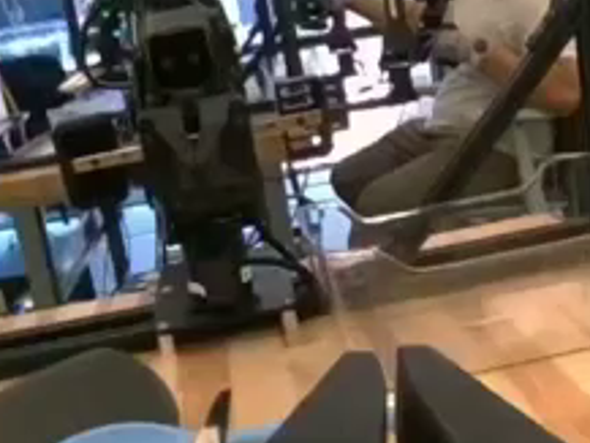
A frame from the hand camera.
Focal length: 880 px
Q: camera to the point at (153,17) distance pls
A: 61.9 cm from the camera.
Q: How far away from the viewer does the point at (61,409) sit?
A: Roughly 55.2 cm from the viewpoint.
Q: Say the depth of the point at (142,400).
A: I'd say 57.1 cm.
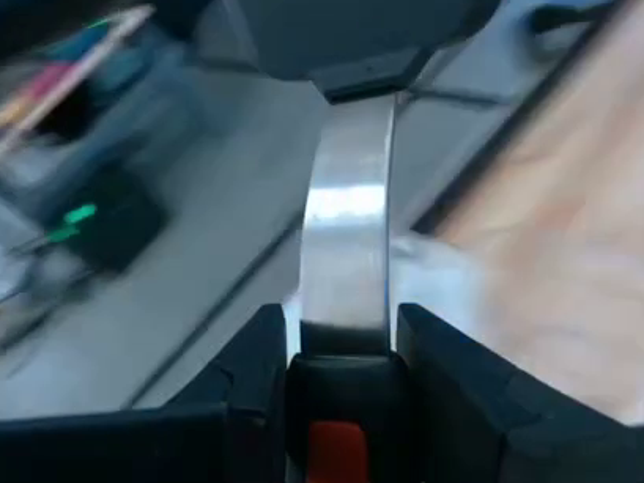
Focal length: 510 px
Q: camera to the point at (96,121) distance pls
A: 289.4 cm from the camera.
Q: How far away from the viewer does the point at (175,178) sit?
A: Roughly 318.8 cm from the viewpoint.
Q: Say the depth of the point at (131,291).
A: I'd say 265.3 cm.
